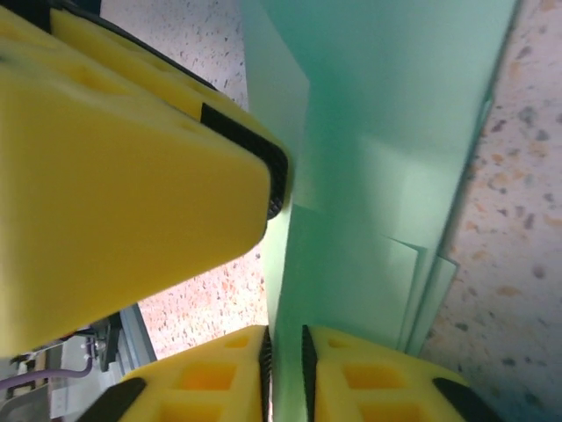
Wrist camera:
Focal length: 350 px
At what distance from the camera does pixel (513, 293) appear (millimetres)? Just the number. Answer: 65
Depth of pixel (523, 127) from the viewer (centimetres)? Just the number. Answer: 6.5
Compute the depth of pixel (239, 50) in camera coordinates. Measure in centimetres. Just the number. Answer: 15.5
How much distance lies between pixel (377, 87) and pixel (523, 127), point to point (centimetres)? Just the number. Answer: 3.7
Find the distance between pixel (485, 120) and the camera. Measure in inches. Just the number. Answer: 2.8
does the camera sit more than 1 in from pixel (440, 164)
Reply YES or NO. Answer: YES
